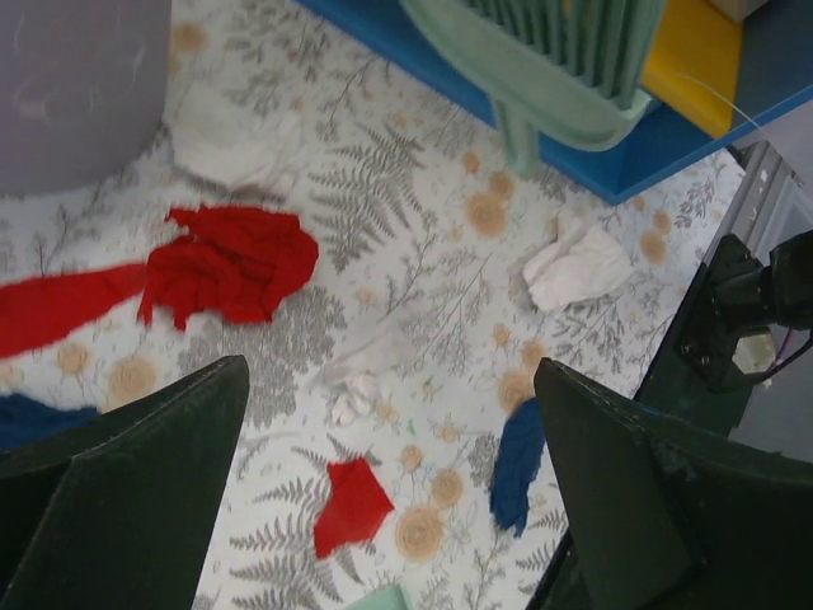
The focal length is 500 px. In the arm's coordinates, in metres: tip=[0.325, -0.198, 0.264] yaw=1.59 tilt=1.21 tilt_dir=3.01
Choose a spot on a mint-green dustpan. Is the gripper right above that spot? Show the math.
Mint-green dustpan: pixel (557, 64)
Spot straight below the gripper: (272, 426)
Offset right in the picture ≈ 0.049 m
Offset up in the picture ≈ 0.106 m
Picture right, in the arm's axes = (cos(yaw), sin(yaw)) = (cos(1.59), sin(1.59)) = (-0.019, 1.000)
Picture up, in the arm's axes = (-sin(yaw), cos(yaw)) = (-1.000, -0.019)
Move = offset right * picture right + offset up * picture up = 0.049 * (-0.019, 1.000) + 0.106 * (-1.000, -0.019) = (-0.107, 0.047) m
New position = tip + move = (0.325, -0.198) + (-0.107, 0.047) = (0.218, -0.151) m
Length of the move = sqrt((-0.107)^2 + 0.047^2) = 0.117 m
Lined up (within 0.02 m)? 0.117 >= 0.02, so no
